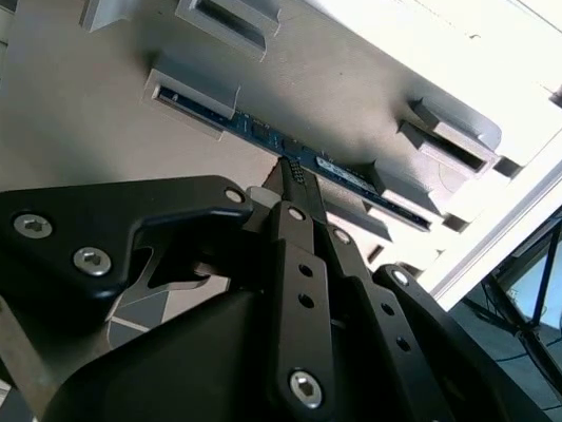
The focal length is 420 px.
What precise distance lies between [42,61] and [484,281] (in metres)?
1.321

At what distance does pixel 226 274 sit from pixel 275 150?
7.6cm

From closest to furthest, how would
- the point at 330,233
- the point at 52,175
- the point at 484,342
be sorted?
the point at 330,233
the point at 52,175
the point at 484,342

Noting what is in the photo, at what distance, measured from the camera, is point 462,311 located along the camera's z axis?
59.51 inches

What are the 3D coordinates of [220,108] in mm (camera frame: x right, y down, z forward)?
(-24, -40, 163)

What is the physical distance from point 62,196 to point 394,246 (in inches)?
7.36

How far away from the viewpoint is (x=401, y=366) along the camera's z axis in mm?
80

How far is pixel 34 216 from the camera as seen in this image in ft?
0.252

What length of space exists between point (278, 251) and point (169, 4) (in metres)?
0.121

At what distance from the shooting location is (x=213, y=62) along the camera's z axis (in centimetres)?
17.6

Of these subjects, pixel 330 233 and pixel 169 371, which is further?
pixel 330 233

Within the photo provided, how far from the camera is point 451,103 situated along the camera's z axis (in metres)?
0.194

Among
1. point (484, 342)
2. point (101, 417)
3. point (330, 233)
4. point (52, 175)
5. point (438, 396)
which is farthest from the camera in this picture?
point (484, 342)

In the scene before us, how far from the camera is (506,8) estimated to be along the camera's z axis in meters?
0.178

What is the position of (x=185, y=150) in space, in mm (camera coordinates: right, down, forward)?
(-46, -29, 198)

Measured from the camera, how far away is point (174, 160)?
0.201 meters

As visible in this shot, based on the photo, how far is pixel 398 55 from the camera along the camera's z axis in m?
0.182

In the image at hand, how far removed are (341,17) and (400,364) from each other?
0.471 feet

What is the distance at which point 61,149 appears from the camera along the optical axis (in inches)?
7.65

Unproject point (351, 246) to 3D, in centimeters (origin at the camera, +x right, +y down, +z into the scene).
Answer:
(2.1, 1.1, 12.6)

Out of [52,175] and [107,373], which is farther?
[52,175]

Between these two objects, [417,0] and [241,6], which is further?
[417,0]

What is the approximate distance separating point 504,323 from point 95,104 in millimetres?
1222
